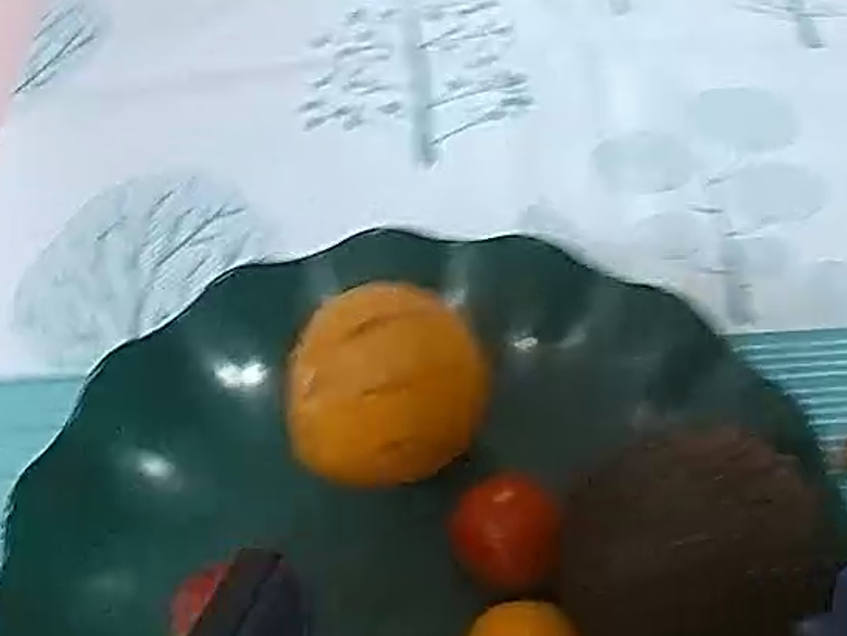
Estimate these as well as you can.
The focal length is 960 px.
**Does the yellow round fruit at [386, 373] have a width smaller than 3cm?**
nope

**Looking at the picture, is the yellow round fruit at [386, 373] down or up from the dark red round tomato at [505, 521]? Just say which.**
up

